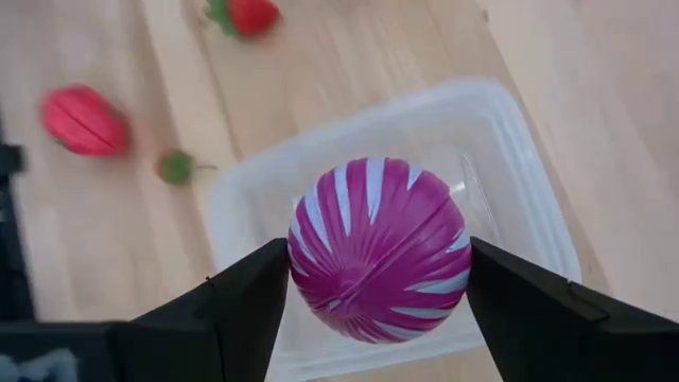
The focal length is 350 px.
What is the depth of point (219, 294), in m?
0.07
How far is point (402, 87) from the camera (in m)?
0.23
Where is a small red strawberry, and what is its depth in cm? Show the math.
Pixel: (246, 17)
Edges: (210, 18), (277, 18)
Apparent size = 277 - 210 = 67 px
True size ≈ 4.7 cm
Depth = focal length · true size / apparent size = 350 · 4.7 / 67 = 24.6 cm
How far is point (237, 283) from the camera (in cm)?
7.3
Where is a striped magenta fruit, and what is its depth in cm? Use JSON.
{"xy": [380, 249], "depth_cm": 8.7}
